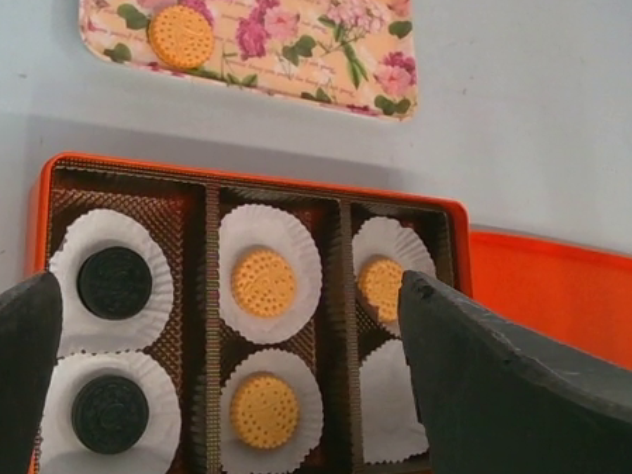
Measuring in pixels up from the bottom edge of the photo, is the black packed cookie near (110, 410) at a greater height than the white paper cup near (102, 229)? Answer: no
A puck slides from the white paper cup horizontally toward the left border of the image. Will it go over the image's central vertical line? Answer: no
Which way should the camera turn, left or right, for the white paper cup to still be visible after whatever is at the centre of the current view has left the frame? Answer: left
